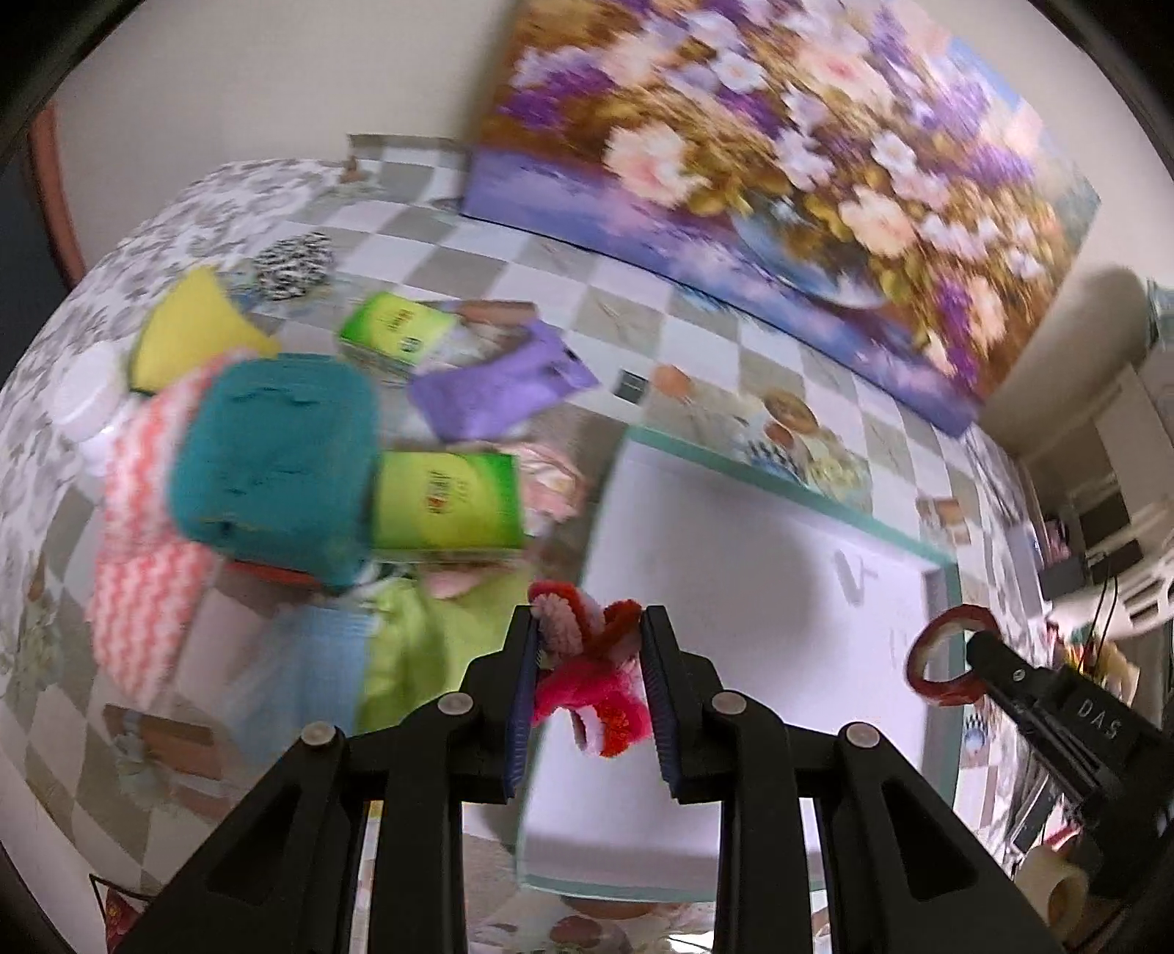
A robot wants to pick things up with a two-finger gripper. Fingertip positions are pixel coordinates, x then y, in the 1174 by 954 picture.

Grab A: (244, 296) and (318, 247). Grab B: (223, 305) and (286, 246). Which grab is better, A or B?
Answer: A

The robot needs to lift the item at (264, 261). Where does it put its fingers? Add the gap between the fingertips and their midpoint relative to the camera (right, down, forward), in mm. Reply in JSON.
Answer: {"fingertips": [[247, 280], [343, 267]], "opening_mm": 89, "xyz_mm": [-229, -182, 266]}

